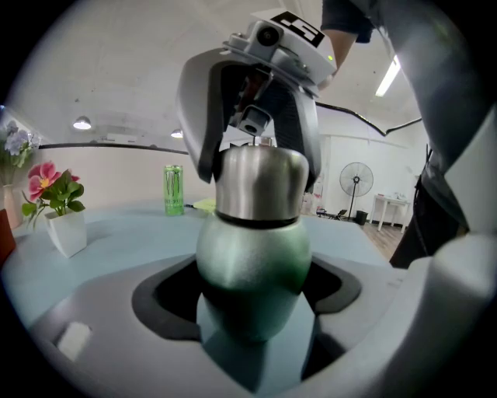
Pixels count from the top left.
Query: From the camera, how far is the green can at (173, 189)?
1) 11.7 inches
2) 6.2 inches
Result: 1
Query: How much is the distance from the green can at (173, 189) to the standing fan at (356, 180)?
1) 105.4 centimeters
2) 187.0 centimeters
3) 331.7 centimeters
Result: 3
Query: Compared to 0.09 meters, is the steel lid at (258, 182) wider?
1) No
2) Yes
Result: 1
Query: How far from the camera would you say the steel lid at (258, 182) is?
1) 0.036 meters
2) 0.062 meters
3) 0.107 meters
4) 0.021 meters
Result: 2
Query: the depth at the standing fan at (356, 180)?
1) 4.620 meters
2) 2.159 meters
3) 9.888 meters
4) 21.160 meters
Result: 2
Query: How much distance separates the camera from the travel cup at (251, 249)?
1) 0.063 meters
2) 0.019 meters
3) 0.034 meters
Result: 1
